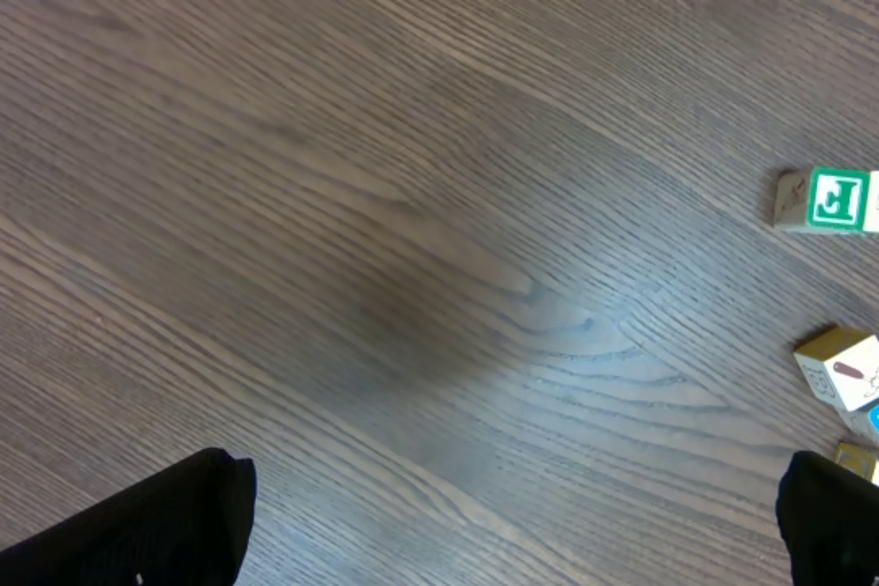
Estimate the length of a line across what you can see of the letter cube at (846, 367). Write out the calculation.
Actual size ≈ 4.2 cm
Opposite edges: (827, 332), (865, 403)
Size in the image = √((865 − 827)² + (403 − 332)²) = 81 px
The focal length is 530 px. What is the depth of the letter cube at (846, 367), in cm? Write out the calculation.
Distance from the camera = focal length × actual size / size in the image = 530 × 4.2 / 81 = 27.5 cm
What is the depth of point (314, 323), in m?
0.295
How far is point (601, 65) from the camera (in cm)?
29.0
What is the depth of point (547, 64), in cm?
29.0
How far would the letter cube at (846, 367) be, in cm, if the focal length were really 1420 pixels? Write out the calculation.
Distance from the camera = focal length × actual size / size in the image = 1420 × 4.2 / 81 = 73.6 cm
